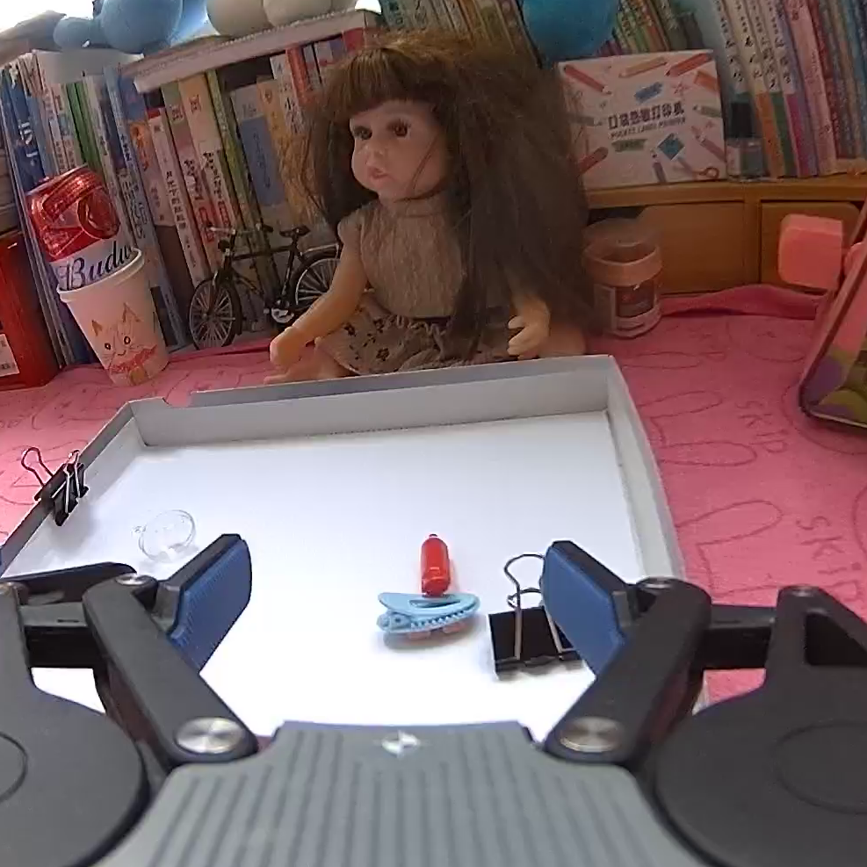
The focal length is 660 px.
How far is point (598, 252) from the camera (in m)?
0.410
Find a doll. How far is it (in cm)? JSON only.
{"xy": [437, 149], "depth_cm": 36.5}
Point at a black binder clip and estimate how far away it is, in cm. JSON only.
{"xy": [525, 637], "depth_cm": 21.9}
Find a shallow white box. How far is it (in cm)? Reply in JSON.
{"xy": [335, 479], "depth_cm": 34.2}
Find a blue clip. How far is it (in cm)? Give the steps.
Position in the image: (408, 613)
Edge pixels: (381, 614), (473, 614)
Size in the image = 473 - 381 = 92 px
Physical size: about 3.5 cm
Distance from the camera = focal length * physical size / size in the image = 660 * 3.5 / 92 = 25.1 cm
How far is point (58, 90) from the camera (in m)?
0.464
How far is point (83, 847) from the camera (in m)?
0.037
